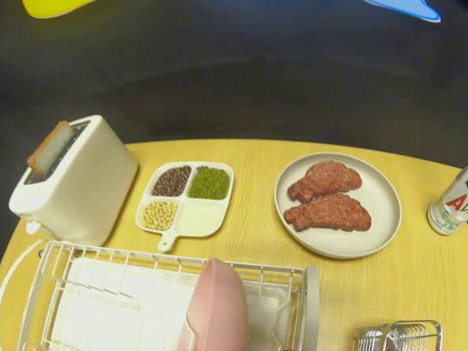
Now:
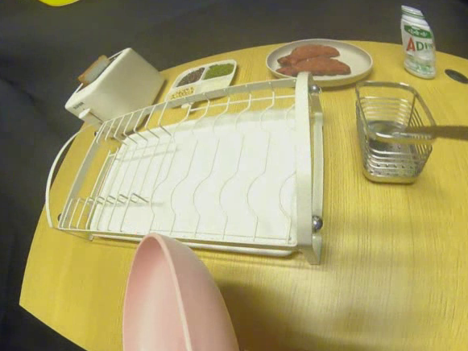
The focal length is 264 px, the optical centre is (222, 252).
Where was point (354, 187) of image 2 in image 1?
out of view
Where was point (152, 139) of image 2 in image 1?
[111, 279]
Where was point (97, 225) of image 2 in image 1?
out of view
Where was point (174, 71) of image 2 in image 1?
[152, 153]
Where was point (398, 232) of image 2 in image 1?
out of view
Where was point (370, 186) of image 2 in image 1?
out of view
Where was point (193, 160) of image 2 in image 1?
[166, 334]
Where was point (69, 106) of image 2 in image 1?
[14, 211]
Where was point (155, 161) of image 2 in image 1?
[118, 314]
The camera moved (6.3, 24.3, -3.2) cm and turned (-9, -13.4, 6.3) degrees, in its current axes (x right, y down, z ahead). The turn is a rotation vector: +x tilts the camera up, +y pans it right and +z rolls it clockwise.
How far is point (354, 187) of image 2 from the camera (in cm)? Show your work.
In image 1: out of view, so can't triangulate
Estimated depth: about 28.0 cm
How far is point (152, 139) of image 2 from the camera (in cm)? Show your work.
In image 1: (111, 279)
Lens distortion: too large to triangulate
Estimated depth: about 45.8 cm
